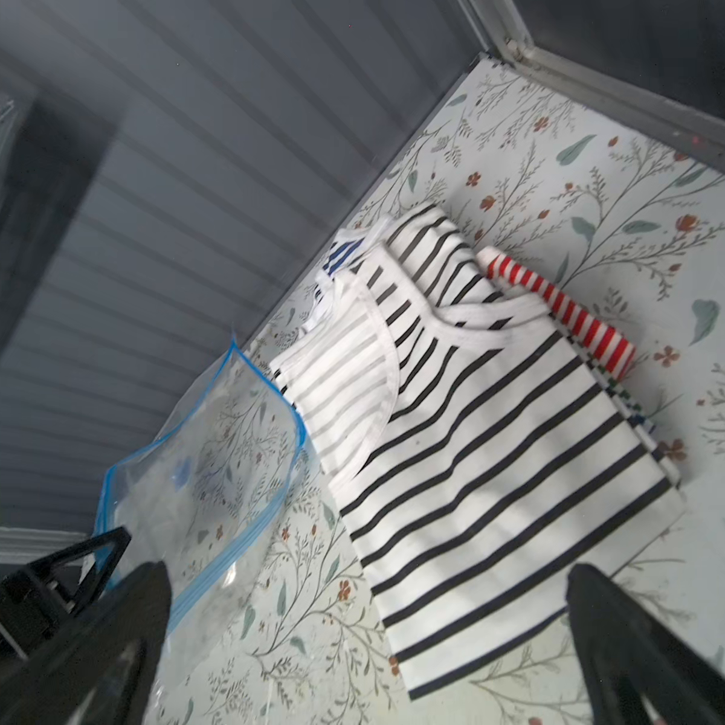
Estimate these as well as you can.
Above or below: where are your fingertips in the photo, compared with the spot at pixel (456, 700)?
In the photo, the fingertips are above the spot at pixel (456, 700).
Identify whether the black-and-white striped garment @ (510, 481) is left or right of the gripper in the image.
The side of the gripper that the black-and-white striped garment @ (510, 481) is on is the right.
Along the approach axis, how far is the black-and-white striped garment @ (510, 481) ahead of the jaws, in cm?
In the pointing direction, the distance still to close between the jaws and the black-and-white striped garment @ (510, 481) is 11.7 cm.
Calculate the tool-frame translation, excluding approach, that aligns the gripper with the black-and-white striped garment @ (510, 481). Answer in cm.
The in-plane displacement from the gripper axis to the black-and-white striped garment @ (510, 481) amounts to 7.9 cm to the right and 7.7 cm down.
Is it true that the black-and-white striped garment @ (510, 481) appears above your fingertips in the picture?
Yes.
